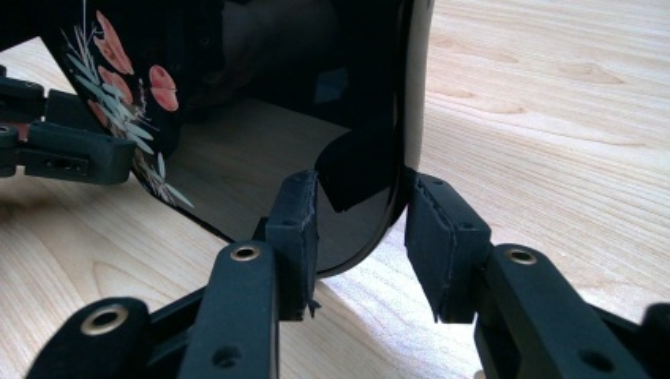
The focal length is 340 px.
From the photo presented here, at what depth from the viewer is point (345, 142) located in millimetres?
86

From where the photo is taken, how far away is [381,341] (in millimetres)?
136

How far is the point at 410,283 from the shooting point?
0.151 meters

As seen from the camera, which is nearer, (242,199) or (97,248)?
(242,199)

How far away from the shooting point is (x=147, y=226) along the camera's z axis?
184 millimetres

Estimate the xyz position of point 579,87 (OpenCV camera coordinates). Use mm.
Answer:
(165, -69, 230)

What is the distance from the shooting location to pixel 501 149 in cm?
19.9

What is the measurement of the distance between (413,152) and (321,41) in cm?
3.4

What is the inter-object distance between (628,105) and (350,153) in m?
0.225

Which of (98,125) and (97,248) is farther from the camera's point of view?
(98,125)

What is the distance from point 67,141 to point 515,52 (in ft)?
0.967

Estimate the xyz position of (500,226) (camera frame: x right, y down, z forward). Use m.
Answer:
(0.080, 0.018, 0.165)

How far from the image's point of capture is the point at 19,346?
148mm

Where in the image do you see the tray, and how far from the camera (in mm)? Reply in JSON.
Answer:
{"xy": [261, 158], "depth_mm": 109}

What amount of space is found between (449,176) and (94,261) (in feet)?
0.626

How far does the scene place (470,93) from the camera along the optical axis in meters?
0.234

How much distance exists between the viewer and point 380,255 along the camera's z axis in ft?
0.529

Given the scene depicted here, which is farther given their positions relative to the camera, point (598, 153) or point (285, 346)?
point (598, 153)
